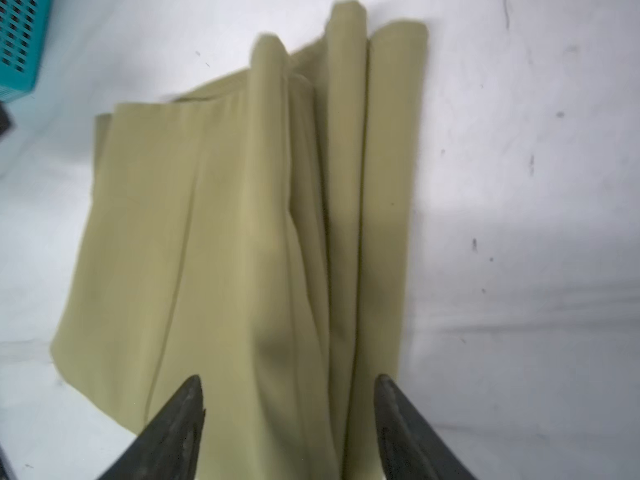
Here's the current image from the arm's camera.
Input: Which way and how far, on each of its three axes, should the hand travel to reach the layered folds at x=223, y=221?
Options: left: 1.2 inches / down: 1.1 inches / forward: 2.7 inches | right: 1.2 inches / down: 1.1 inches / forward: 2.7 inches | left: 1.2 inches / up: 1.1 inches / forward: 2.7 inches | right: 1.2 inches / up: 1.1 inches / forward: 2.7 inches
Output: left: 1.2 inches / up: 1.1 inches / forward: 2.7 inches
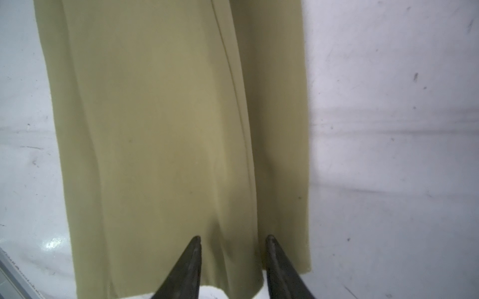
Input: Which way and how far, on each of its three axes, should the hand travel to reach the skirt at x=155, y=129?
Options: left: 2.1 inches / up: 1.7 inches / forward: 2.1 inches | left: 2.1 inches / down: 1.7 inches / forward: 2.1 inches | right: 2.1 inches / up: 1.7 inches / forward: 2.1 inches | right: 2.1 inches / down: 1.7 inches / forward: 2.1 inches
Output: left: 2.1 inches / up: 1.7 inches / forward: 2.1 inches
